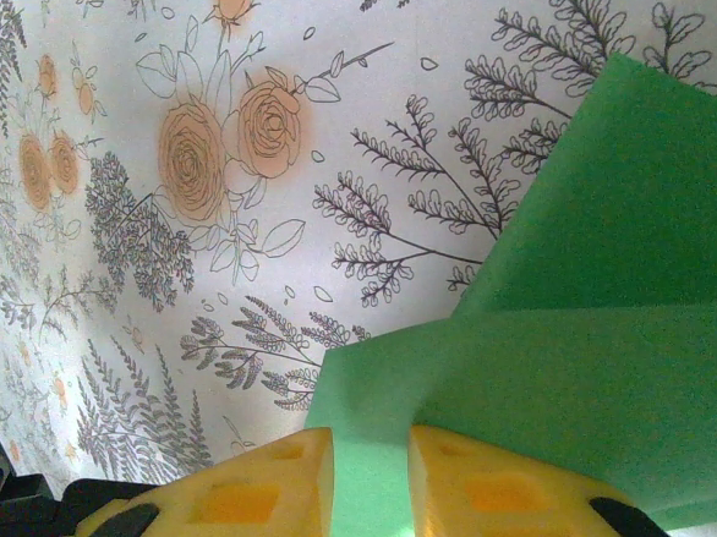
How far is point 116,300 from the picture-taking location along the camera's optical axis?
21.7 cm

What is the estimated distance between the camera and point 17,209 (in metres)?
0.280

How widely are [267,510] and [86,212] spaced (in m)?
0.196

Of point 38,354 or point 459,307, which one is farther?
point 38,354

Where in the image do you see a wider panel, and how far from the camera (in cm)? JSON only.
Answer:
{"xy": [607, 318], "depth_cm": 7.5}

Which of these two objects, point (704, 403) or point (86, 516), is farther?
point (86, 516)

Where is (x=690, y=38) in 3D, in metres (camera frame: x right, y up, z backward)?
(0.051, 0.035, -0.071)

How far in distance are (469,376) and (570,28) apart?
0.063 meters

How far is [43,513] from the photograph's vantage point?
0.136 meters

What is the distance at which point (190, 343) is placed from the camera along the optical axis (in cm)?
18.3

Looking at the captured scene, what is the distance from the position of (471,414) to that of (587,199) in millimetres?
42

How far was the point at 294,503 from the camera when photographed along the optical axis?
6.3cm

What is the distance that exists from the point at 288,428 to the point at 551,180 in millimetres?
113

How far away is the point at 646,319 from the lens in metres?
0.074

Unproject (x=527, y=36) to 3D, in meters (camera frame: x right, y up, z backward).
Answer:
(0.031, 0.042, -0.086)

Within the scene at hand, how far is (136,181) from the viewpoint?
186 mm

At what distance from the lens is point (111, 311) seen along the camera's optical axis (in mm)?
223

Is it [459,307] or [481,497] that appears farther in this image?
[459,307]
